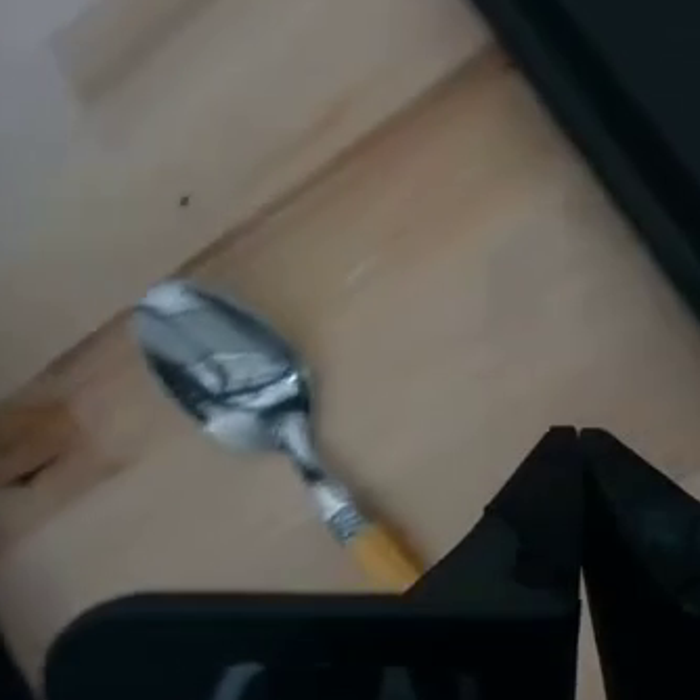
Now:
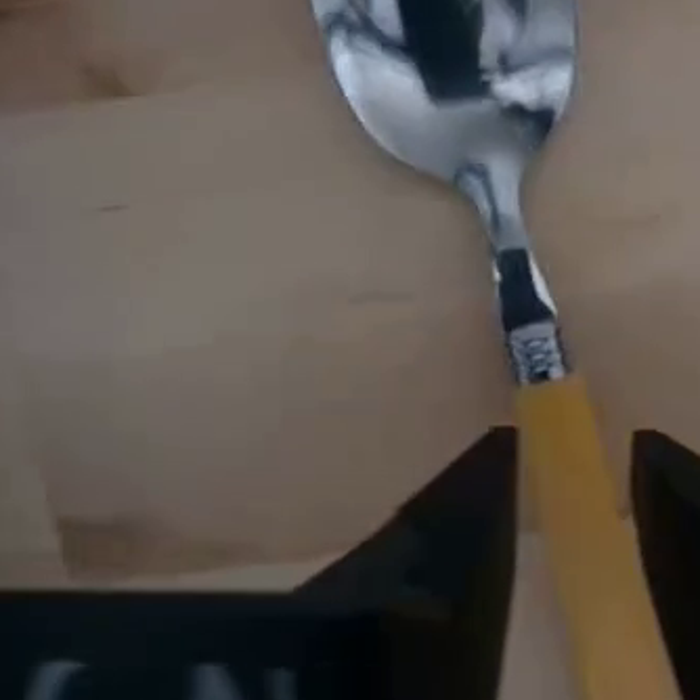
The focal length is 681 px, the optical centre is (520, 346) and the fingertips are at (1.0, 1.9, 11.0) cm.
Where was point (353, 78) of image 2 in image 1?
[214, 421]
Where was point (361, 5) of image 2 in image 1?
[196, 387]
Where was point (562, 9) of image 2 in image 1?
[265, 352]
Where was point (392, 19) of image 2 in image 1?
[215, 385]
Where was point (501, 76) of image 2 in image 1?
[250, 397]
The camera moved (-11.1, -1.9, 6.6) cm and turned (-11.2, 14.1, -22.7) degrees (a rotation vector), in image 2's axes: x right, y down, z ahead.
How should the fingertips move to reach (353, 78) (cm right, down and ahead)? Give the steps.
Same point in image 1: (214, 421)
Lens distortion: small
Without the rotation = (214, 421) rotated by (11.2, -14.1, 22.7) degrees = (1, 108)
Shift in x = 1 − 353 = -352 px
Pixels from centre = 1 − 520 = -519 px
Depth = (focal length × move right − pixels from centre × move ahead) / shift = (681 × (-11.1) − (-519) × 6.6) / (-352) = (-7559.1 − (-3425.4)) / (-352) = -4133.7 / (-352) = 11.7 cm
Right of the camera = (x − centre x) × depth / focal length = (353 − 520) × 11.7 / 681 = -2.9 cm
Down from the camera = (y − centre y) × depth / focal length = (78 − 346) × 11.7 / 681 = -4.6 cm
Offset = (right, down, depth) − fingertips = (-2.9, -4.6, 11.7) − (1.0, 1.9, 11.0) = (-3.9, -6.5, 0.7) cm
Between the fingers? no
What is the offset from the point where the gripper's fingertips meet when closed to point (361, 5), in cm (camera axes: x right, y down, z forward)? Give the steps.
Same point in image 1: (196, 387)
Lens distortion: small
Without the rotation = (196, 387) rotated by (11.2, -14.1, 22.7) degrees = (-11, 59)
Shift in x = -11 − 361 = -372 px
Pixels from centre = -11 − 520 = -531 px
Depth = (focal length × move right − pixels from centre × move ahead) / shift = (681 × (-11.1) − (-531) × 6.6) / (-372) = (-7559.1 − (-3504.6)) / (-372) = -4054.5 / (-372) = 10.9 cm
Right of the camera = (x − centre x) × depth / focal length = (361 − 520) × 10.9 / 681 = -2.5 cm
Down from the camera = (y − centre y) × depth / focal length = (5 − 346) × 10.9 / 681 = -5.5 cm
Offset = (right, down, depth) − fingertips = (-2.5, -5.5, 10.9) − (1.0, 1.9, 11.0) = (-3.5, -7.4, -0.1) cm
Between the fingers? no
